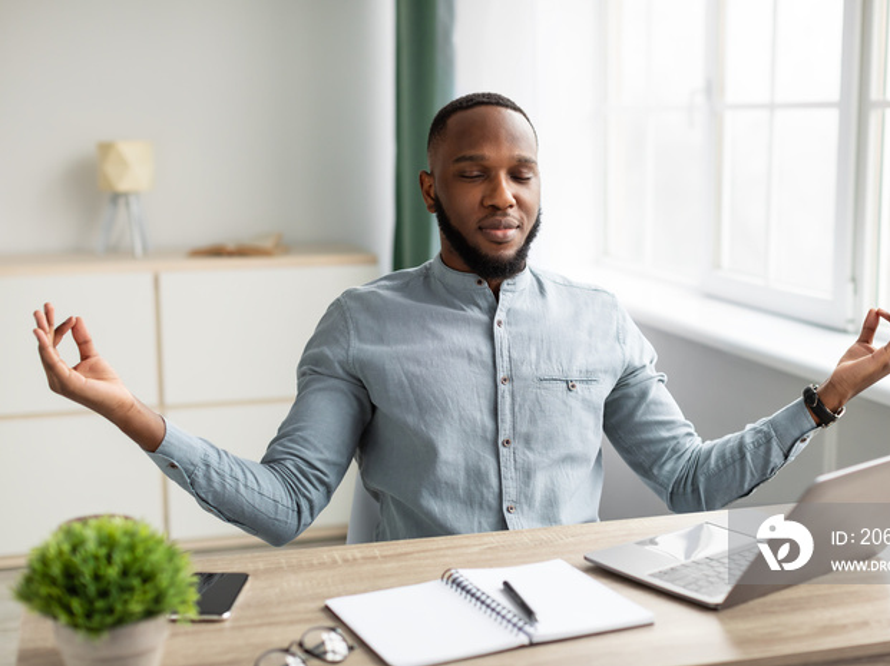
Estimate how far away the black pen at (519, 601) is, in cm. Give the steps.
Edges: (502, 581), (536, 621)
True span across the line of sight ~ 6.0 cm
Span in the image = sqrt((536 - 502)**2 + (621 - 581)**2) = 52 px
Focal length ~ 1090 px
Distance = focal length * true span / span in the image = 1090 * 6.0 / 52 = 125.8 cm
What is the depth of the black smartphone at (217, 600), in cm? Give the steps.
Edges: (195, 576), (249, 576)
True span across the line of sight ~ 6.5 cm
Span in the image = 249 - 195 = 54 px
Distance = focal length * true span / span in the image = 1090 * 6.5 / 54 = 131.2 cm
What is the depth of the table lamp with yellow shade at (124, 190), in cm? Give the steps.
Edges: (135, 140), (135, 256)
True span across the line of sight ~ 38.7 cm
Span in the image = 256 - 140 = 116 px
Distance = focal length * true span / span in the image = 1090 * 38.7 / 116 = 363.6 cm
